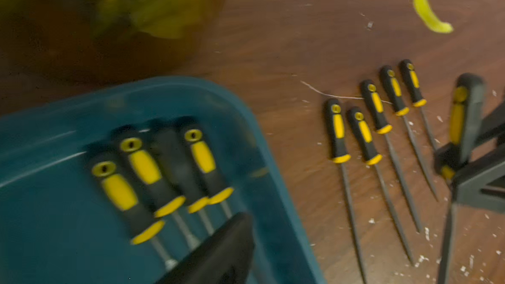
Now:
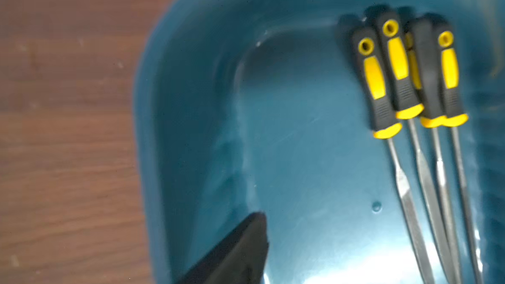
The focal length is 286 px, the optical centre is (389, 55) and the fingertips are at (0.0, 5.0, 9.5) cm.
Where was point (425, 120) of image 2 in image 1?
[188, 207]
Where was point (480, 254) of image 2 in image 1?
out of view
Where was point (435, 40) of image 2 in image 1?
[182, 140]
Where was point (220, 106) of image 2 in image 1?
out of view
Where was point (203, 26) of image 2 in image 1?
out of view
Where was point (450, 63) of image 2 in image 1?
[202, 152]
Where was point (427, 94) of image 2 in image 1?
[184, 185]
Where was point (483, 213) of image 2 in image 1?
[268, 261]
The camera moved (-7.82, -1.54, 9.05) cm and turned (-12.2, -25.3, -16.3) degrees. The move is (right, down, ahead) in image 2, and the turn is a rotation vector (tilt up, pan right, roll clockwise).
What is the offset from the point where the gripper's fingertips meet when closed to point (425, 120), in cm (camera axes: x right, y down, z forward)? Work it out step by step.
Match in image 1: (188, 207)
Lens distortion: small
Without the rotation = (188, 207) rotated by (12.2, 25.3, 16.3) degrees = (327, 85)
Shift in x = 327 − 425 = -98 px
Pixels from centre = 327 − 389 = -62 px
Depth = (focal length × move right − pixels from centre × move ahead) / shift = (286 × (-7.82) − (-62) × 9.05) / (-98) = (-2236.52 − (-561.1)) / (-98) = -1675.42 / (-98) = 17.1 cm
Right of the camera ≈ 2.1 cm
Down from the camera ≈ 3.6 cm
Offset = (right, down, depth) − fingertips = (2.1, 3.6, 17.1) − (0.0, 5.0, 9.5) = (2.1, -1.4, 7.6) cm
Would the fingertips close on that exact spot? no
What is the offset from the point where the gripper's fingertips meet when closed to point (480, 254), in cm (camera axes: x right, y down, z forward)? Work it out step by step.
Match in image 1: out of view, so can't triangulate
Depth ≈ 18.7 cm
Right of the camera ≈ 6.0 cm
Down from the camera ≈ 12.1 cm
Offset = (right, down, depth) − fingertips = (6.0, 12.1, 18.7) − (0.0, 5.0, 9.5) = (6.0, 7.1, 9.2) cm
Would the fingertips close on that exact spot? no
